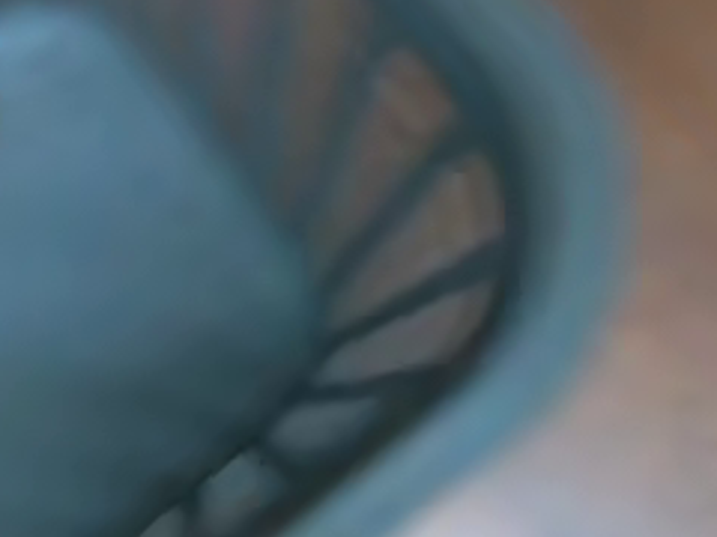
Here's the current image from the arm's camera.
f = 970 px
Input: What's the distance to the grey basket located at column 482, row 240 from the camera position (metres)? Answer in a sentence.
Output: Relative to the camera, the grey basket located at column 482, row 240 sits at a depth of 0.253 metres.
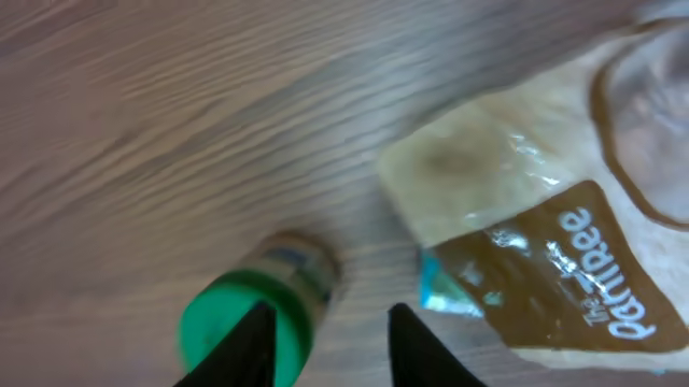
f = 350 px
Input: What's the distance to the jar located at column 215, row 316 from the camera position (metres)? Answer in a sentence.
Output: Relative to the camera, the jar located at column 215, row 316 sits at a depth of 0.169 metres.
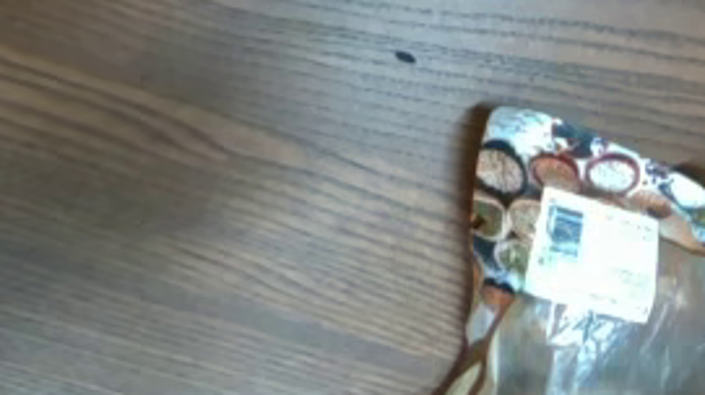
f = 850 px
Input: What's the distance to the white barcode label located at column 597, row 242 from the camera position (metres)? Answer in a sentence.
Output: Relative to the camera, the white barcode label located at column 597, row 242 sits at a depth of 0.356 metres.
